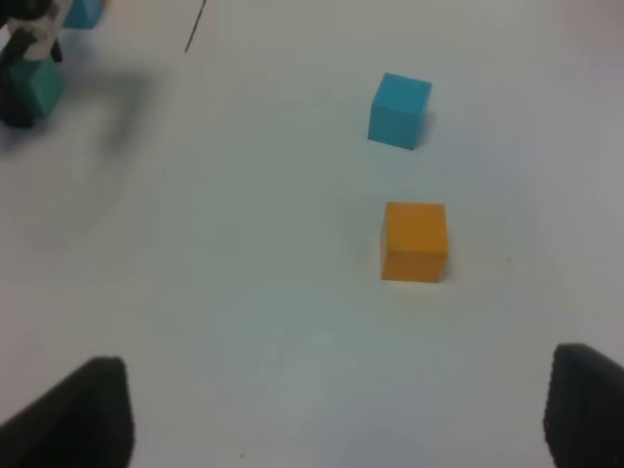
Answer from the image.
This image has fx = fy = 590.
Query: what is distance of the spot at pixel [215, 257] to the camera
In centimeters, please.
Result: 42.9
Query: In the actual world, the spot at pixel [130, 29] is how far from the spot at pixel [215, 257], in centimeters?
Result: 29.7
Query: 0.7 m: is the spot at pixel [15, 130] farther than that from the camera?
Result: no
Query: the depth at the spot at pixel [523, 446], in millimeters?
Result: 351
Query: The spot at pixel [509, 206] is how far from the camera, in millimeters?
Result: 463
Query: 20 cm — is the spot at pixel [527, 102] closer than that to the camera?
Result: no
